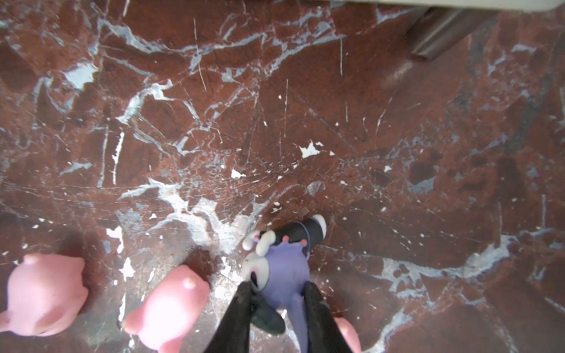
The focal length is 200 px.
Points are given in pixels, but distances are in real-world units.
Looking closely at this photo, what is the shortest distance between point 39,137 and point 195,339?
0.539ft

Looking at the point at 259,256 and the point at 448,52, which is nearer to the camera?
the point at 259,256

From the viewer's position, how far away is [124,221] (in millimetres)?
133

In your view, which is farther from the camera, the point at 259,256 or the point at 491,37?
the point at 491,37

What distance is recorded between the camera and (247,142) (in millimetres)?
131

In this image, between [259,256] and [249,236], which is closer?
[259,256]

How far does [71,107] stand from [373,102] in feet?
0.653

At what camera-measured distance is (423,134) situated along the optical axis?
0.423 ft

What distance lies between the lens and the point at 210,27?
129mm

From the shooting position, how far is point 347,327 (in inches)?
4.52

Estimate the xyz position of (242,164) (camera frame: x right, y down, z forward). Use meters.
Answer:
(-0.022, -0.008, 0.131)

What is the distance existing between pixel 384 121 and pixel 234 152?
10.0 centimetres

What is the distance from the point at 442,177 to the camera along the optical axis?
0.425ft

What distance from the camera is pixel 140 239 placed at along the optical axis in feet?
0.437

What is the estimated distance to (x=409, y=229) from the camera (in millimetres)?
131

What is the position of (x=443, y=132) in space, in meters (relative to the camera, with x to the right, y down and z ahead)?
(0.109, -0.028, 0.129)

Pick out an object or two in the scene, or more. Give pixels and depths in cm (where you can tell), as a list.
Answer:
- pig [348,336]
- figurine [284,272]: 8.8 cm

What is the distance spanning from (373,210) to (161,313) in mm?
139
